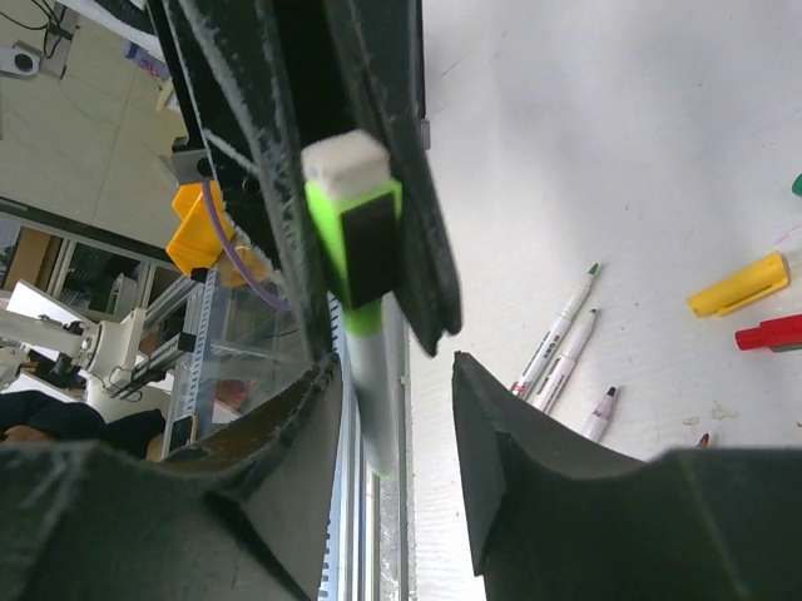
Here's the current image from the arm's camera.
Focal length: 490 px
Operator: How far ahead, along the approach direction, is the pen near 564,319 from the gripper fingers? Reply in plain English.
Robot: The pen near 564,319 is 9.3 cm ahead.
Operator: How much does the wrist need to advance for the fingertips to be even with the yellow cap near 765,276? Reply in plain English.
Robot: 6.3 cm or so.
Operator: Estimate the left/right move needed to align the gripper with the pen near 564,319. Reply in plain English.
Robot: It comes to 9.6 cm right.
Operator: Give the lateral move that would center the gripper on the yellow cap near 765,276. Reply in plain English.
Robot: 16.0 cm right, roughly.
